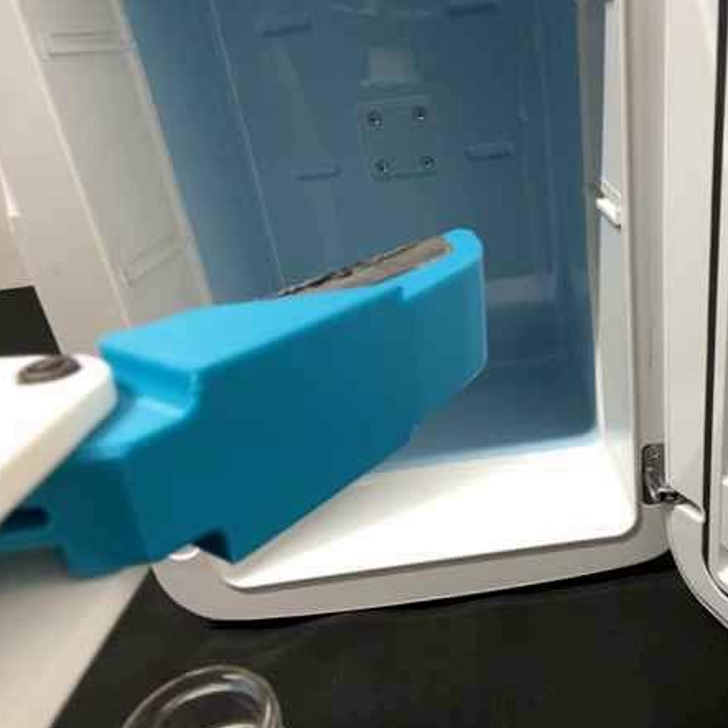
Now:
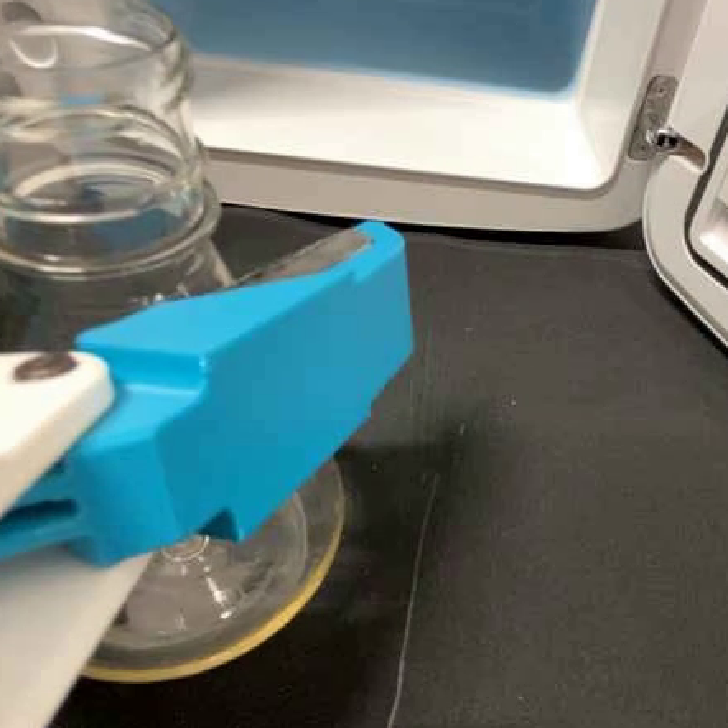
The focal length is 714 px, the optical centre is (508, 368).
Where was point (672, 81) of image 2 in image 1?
[660, 446]
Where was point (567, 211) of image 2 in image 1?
[606, 554]
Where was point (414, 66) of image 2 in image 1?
[462, 445]
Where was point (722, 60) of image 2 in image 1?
[689, 433]
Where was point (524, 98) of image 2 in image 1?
[556, 446]
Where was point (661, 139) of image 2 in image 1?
[663, 495]
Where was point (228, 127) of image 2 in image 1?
[322, 553]
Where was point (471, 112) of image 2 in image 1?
[513, 476]
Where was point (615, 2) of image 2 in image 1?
[603, 376]
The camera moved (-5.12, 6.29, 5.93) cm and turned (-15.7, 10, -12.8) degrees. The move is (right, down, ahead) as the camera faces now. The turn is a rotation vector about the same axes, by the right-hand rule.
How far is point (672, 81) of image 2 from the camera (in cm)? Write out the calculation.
Match in image 1: (660, 446)
Lens distortion: small
With the camera's turn undone = (660, 446) rotated by (15.7, -10, 12.8) degrees = (535, 268)
Shift in y = 268 - 81 = 187 px
Pixels from centre = 268 - 368 = -100 px
Depth = (focal length * move down - pixels from centre * move ahead) / shift = (714 * 6.29 - (-100) * 5.93) / 187 = (4491.06 - (-593)) / 187 = 5084.06 / 187 = 27.2 cm
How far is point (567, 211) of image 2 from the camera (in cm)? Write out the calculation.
Match in image 1: (606, 554)
Lens distortion: small
With the camera's turn undone = (606, 554) rotated by (15.7, -10, 12.8) degrees = (459, 358)
Shift in y = 358 - 211 = 147 px
Pixels from centre = 358 - 368 = -10 px
Depth = (focal length * move down - pixels from centre * move ahead) / shift = (714 * 6.29 - (-10) * 5.93) / 147 = (4491.06 - (-59.3)) / 147 = 4550.36 / 147 = 31.0 cm
